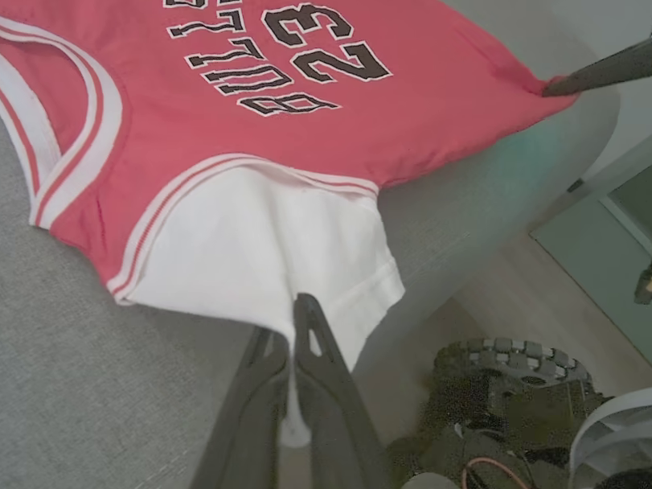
**Question:** please estimate depth for the surface at 604,72
[inches] Tell me briefly.
**Answer:** Maybe 13.1 inches.

**Question:** The surface at 130,26 nearer to the lens than the surface at 439,80? (Y/N)
**Answer:** Y

**Question:** How far is it from the surface at 131,159 over to the surface at 604,72 (inches)? Tell me briefly.
**Answer:** It's about 14.1 inches.

**Question:** Which is nearest the camera out of the surface at 131,159 and the surface at 346,84? Tell me briefly.
**Answer:** Closer: the surface at 131,159

